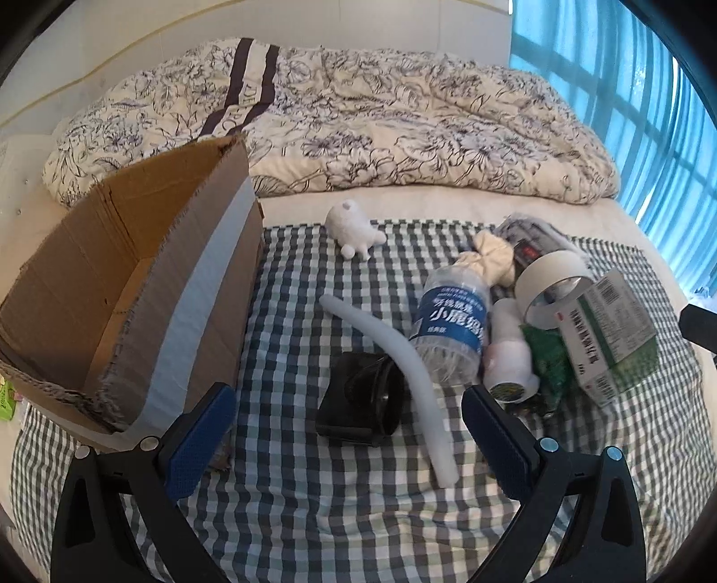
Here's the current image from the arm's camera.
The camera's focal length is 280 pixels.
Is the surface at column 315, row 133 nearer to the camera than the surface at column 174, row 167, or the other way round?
The surface at column 174, row 167.
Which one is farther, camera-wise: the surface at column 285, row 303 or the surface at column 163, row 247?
The surface at column 285, row 303.
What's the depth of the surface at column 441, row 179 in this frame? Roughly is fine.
16 inches.
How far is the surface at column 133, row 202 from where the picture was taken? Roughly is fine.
10 inches.
